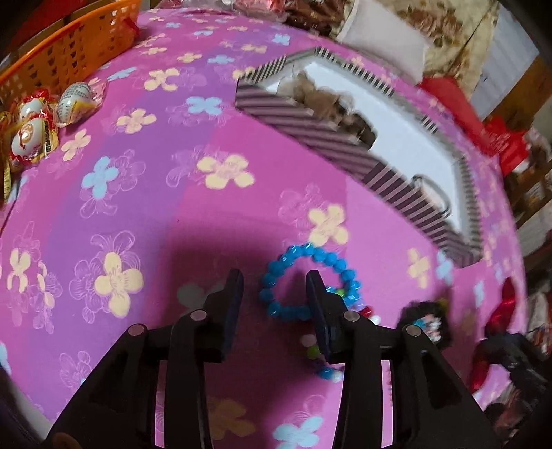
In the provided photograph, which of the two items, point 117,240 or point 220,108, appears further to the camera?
point 220,108

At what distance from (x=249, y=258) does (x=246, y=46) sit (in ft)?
1.216

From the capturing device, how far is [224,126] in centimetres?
17.9

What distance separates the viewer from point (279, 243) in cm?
14.7

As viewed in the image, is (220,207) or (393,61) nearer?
(220,207)

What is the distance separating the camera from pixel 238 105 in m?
0.186

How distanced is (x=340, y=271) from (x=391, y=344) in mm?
85

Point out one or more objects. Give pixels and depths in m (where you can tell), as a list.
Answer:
- multicoloured bead bracelet (324, 371)
- orange basket (65, 48)
- striped box (309, 128): 0.169 m
- blue bead bracelet (309, 251)

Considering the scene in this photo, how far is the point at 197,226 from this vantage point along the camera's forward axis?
137 millimetres

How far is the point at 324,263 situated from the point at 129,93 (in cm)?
27.7

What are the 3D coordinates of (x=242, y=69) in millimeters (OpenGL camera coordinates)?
(-42, 216, -233)

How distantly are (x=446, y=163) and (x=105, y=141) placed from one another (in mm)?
494

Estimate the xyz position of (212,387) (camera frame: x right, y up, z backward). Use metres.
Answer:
(-0.037, -0.098, -0.098)

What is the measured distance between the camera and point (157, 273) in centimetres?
11.8

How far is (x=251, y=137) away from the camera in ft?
0.591

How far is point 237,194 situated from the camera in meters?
0.154

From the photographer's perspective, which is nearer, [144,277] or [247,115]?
[144,277]

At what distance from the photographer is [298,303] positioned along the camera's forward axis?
13.3 cm
